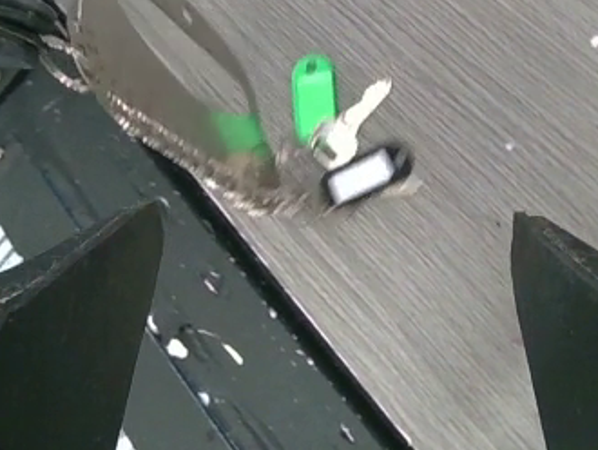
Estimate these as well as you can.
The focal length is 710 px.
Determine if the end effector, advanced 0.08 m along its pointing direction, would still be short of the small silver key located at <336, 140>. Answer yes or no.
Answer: yes
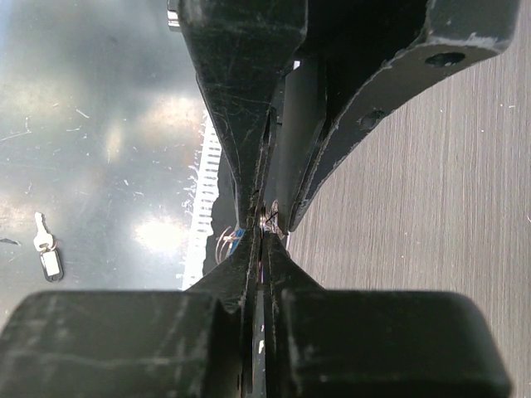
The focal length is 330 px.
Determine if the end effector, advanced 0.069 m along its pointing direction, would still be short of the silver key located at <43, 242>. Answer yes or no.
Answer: yes
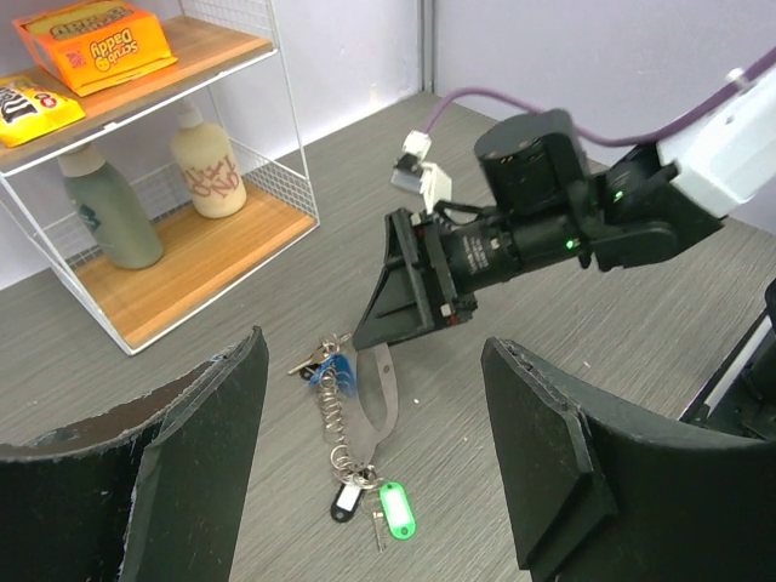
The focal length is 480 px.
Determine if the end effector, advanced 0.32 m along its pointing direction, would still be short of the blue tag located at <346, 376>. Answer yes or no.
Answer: no
